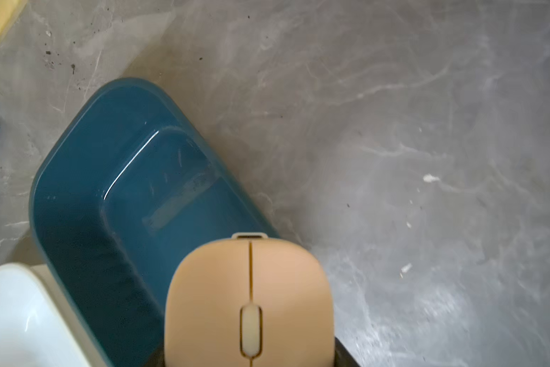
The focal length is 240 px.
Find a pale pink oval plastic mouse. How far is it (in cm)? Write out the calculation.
Location: (249, 345)
Edges: (165, 330), (333, 330)
Size in the image = 333 - 165 = 168 px
Actual size ~ 5.3 cm
Depth = focal length * actual size / size in the image = 240 * 5.3 / 168 = 7.6 cm
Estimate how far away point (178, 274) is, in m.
0.08
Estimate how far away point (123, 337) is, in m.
0.20
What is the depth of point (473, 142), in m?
0.18
